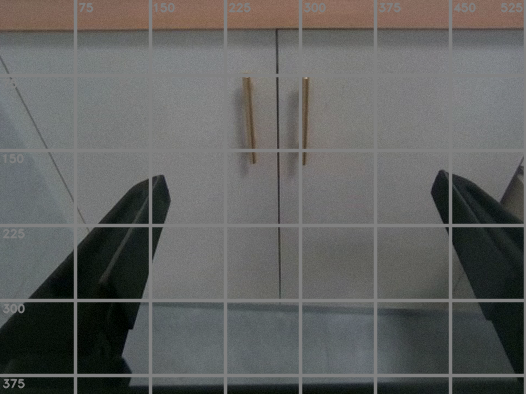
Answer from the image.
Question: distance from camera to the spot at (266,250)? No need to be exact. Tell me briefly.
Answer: About 30 in from the camera.

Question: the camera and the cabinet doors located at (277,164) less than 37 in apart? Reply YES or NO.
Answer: YES

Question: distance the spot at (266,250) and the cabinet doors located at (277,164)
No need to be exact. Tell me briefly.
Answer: About 9 in.

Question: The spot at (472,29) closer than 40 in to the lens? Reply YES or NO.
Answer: YES

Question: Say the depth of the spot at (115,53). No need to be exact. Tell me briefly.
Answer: I'd say 20 in.

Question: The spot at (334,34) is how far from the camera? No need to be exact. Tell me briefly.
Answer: 18 in, roughly.

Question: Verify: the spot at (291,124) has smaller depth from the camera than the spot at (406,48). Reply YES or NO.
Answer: NO

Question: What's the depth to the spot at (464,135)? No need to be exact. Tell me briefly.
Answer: That's 21 in.

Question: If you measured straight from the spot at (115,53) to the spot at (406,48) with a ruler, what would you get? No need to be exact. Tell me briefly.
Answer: Best guess: 16 in.

